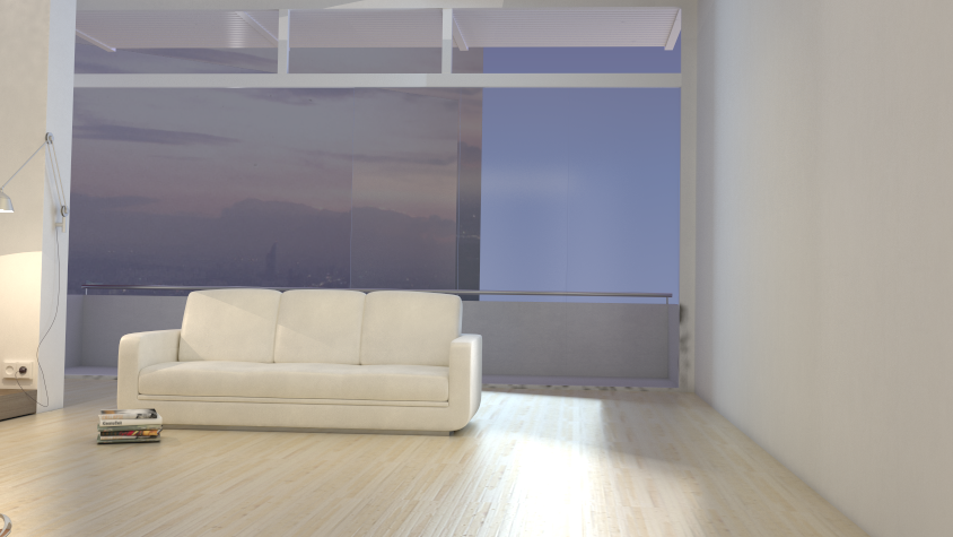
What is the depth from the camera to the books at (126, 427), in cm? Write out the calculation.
Edge pixels: (98, 427), (161, 425)
Physical span parallel to the image plane ≈ 35.2 cm
Span in pixels = √((161 - 98)² + (427 - 425)²) = 63 px
Focal length ≈ 1000 px
Depth = focal length × physical span / span in pixels = 1000 × 35.2 / 63 = 558.7 cm
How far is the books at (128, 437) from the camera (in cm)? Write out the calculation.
Edge pixels: (96, 437), (160, 435)
Physical span parallel to the image plane ≈ 35.3 cm
Span in pixels = √((160 - 96)² + (437 - 435)²) = 64 px
Depth = focal length × physical span / span in pixels = 1000 × 35.3 / 64 = 551.6 cm
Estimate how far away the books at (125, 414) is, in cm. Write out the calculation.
Edge pixels: (99, 414), (157, 413)
Physical span parallel to the image plane ≈ 32.9 cm
Span in pixels = √((157 - 99)² + (414 - 413)²) = 58 px
Depth = focal length × physical span / span in pixels = 1000 × 32.9 / 58 = 567.2 cm
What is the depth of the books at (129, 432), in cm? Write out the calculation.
Edge pixels: (98, 433), (160, 433)
Physical span parallel to the image plane ≈ 34.9 cm
Span in pixels = 160 - 98 = 62 px
Depth = focal length × physical span / span in pixels = 1000 × 34.9 / 62 = 562.9 cm
